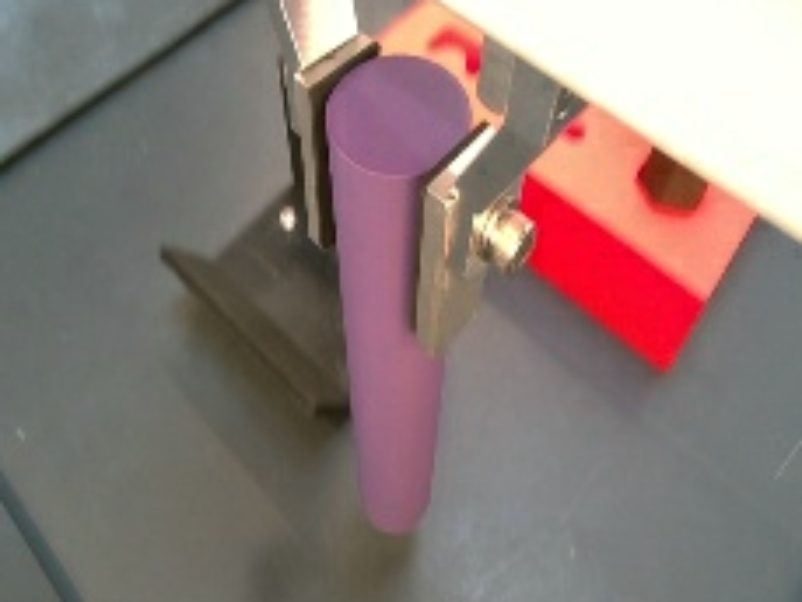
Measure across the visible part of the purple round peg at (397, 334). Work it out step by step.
Actual size ≈ 15.1 cm
Endpoints: (397, 57), (397, 530)
Size in the image = 530 − 57 = 473 px
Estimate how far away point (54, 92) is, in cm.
39.9
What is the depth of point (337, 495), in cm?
27.4
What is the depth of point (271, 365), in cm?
26.4
